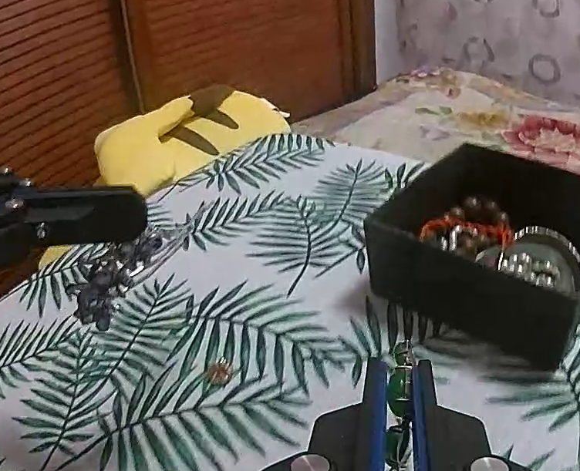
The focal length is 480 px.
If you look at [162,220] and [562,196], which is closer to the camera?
[562,196]

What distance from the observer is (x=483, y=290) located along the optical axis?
226 mm

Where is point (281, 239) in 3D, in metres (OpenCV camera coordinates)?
(-0.007, 0.003, 0.368)

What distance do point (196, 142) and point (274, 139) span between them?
0.28m

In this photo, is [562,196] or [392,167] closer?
[562,196]

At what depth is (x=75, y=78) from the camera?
33.44 inches

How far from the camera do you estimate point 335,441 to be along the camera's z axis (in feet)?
0.30

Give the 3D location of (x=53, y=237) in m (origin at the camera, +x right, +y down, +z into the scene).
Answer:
(-0.081, 0.000, 0.146)

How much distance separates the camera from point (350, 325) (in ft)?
0.92

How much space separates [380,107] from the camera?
4.048 feet

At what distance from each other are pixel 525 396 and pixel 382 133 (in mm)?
967

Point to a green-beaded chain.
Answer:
(401, 394)

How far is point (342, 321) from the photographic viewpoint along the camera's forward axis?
11.20 inches

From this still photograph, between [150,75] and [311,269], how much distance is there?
773mm

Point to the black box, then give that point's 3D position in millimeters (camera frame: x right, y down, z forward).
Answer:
(478, 294), at (97, 30, 231)

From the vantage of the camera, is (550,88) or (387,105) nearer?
(387,105)

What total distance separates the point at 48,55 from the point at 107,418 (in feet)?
2.59

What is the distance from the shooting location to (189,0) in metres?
0.94

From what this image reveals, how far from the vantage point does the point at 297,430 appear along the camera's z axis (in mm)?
227
